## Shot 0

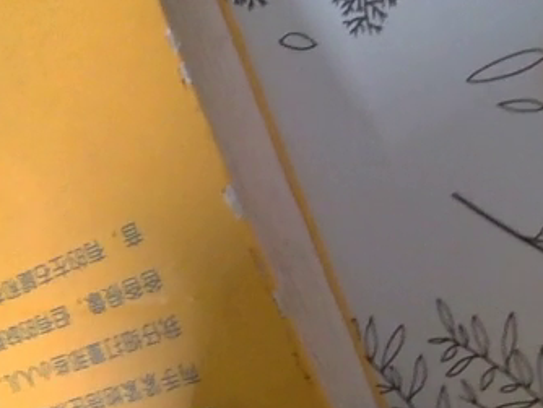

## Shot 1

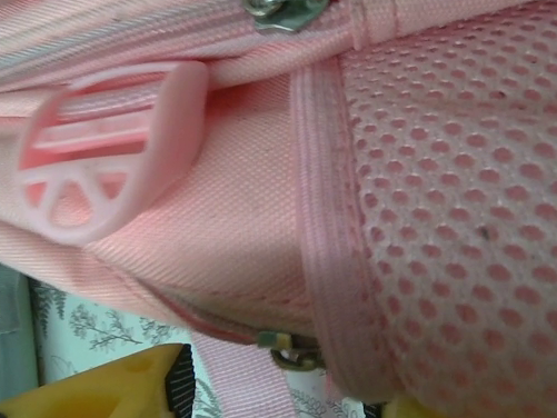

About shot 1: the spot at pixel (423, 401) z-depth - 6.4 cm.
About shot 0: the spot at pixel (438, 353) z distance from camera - 9.0 cm.
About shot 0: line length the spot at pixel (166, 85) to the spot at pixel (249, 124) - 1.3 cm.
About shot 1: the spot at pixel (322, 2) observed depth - 8.4 cm.
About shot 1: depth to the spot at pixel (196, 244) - 8.7 cm.
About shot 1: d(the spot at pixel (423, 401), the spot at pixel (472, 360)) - 0.9 cm.
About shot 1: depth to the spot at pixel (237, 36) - 9.3 cm.
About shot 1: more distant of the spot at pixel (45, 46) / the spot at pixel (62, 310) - The spot at pixel (62, 310).
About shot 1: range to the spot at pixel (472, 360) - 6.3 cm.
